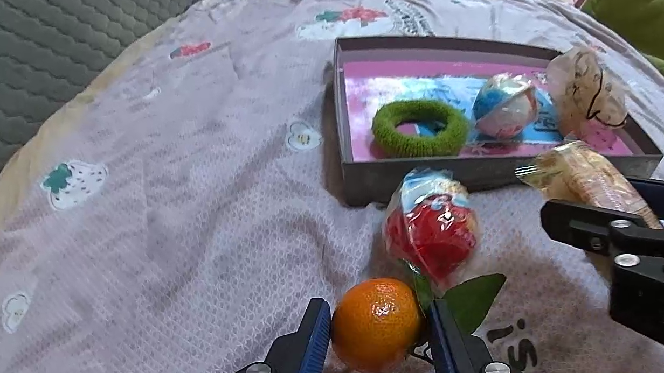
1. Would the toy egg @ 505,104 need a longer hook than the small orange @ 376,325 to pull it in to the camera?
yes
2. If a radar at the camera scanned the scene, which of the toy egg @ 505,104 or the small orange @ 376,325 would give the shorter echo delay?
the small orange
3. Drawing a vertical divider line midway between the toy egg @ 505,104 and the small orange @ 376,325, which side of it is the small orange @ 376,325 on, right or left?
left
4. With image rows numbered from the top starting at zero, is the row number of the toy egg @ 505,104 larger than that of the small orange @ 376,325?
no
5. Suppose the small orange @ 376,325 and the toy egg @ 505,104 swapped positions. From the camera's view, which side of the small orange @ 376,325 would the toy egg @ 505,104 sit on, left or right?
left
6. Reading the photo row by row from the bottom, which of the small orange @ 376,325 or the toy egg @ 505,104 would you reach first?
the small orange
